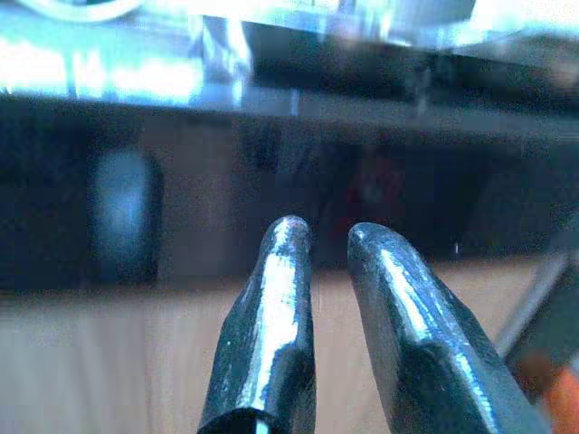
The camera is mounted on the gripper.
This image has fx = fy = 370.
How far are the spot at (363, 291) and the spot at (278, 265) from each other? (Unit: cm) roughly 2.5 cm
Calculate the distance from the spot at (456, 302) to the spot at (403, 375). (Unit: cm) roughly 1.6 cm
What's the as-the-crow-flies distance from the spot at (441, 300) to the spot at (275, 286)? (Unit: cm) roughly 3.0 cm
Depth of the spot at (363, 291) from the viewer? (Unit: cm) roughly 8.5 cm
What depth does the camera see the spot at (275, 286) at? (Unit: cm) roughly 6.6 cm
Depth estimate for the spot at (403, 375), please. (Unit: cm) roughly 6.2 cm
